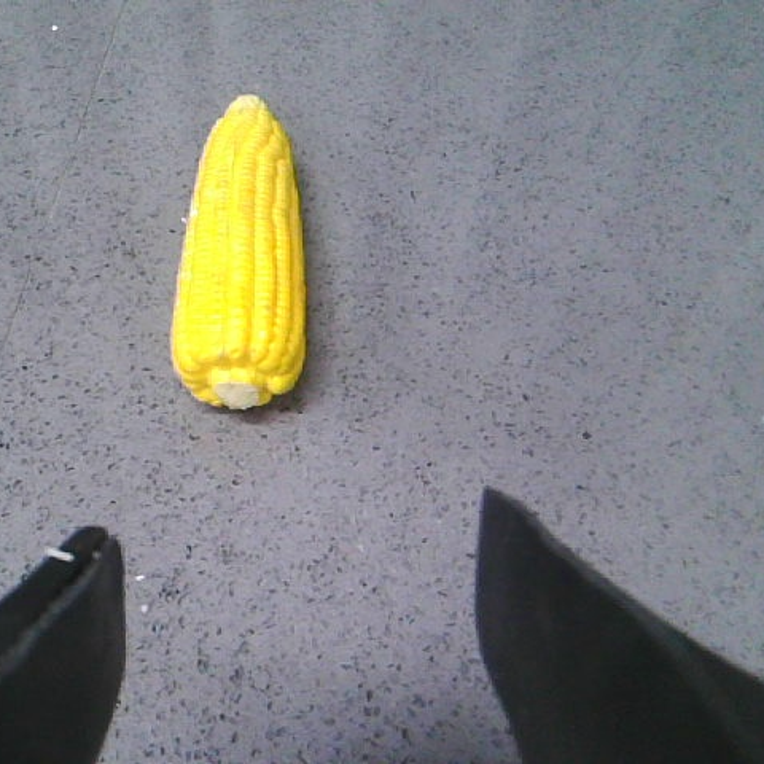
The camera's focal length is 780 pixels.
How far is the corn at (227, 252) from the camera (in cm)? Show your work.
Physical size ≈ 4.7 cm
Edge pixels: (183, 252), (301, 252)
Size in pixels = 301 - 183 = 118 px
Distance = focal length × physical size / size in pixels = 780 × 4.7 / 118 = 31.1 cm
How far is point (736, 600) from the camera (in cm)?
26.8
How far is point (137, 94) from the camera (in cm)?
44.0
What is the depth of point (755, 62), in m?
0.48
